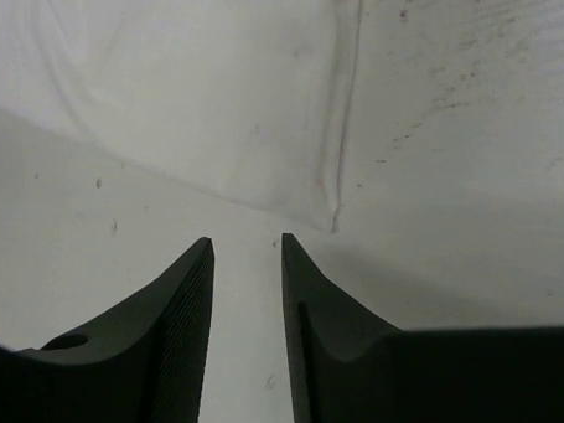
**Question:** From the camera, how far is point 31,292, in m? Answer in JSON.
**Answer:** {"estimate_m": 0.328}

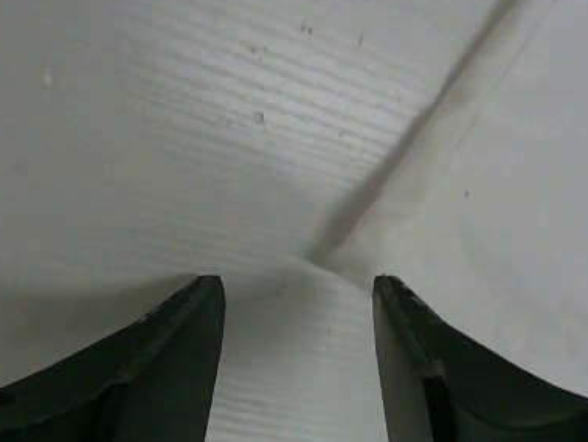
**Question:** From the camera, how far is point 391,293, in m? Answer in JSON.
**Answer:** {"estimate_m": 0.128}

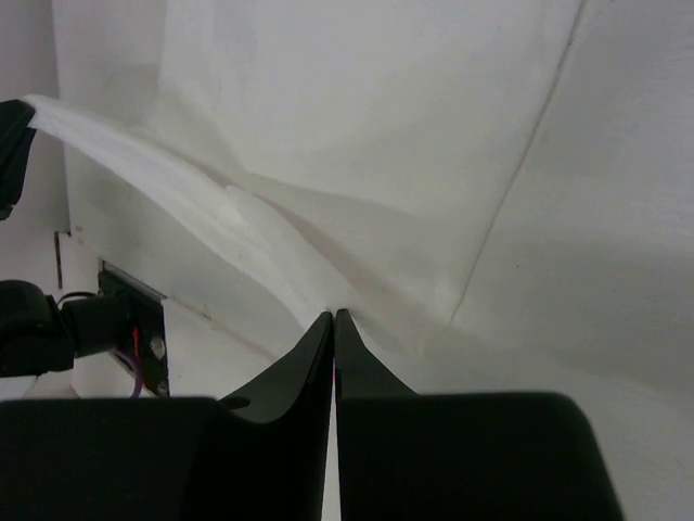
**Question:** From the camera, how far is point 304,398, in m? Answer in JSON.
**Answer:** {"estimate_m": 0.078}

